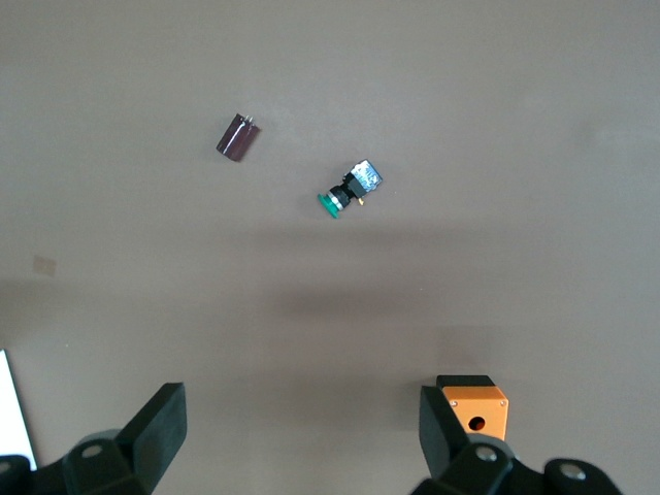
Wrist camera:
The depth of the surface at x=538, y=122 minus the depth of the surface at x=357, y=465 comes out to -9.8 cm.
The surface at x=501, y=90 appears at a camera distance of 49.4 cm.
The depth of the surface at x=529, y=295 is 54.7 cm.
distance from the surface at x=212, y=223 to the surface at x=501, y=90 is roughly 40.4 cm
